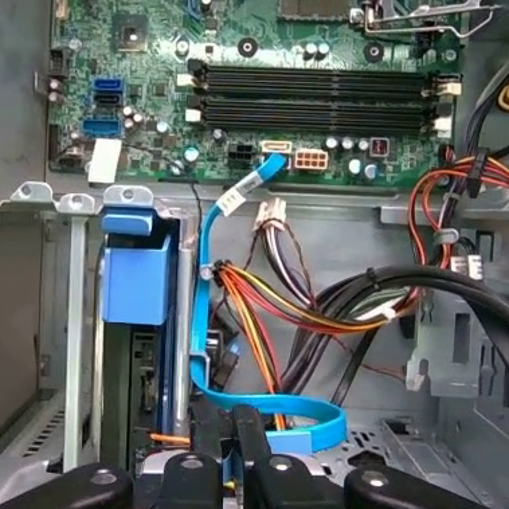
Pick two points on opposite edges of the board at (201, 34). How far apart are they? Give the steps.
Physical size ≈ 24.3 cm
Edges: (53, 29), (458, 43)
Apparent size = √((458 - 53)² + (43 - 29)²) = 405 px
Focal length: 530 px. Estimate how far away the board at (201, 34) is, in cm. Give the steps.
Depth = focal length · physical size / apparent size = 530 · 24.3 / 405 = 31.8 cm
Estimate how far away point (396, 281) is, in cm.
26.9
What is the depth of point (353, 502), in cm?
10.4
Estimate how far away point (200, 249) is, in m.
0.271
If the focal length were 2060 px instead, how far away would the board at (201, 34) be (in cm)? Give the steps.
Depth = focal length · physical size / apparent size = 2060 · 24.3 / 405 = 123.6 cm
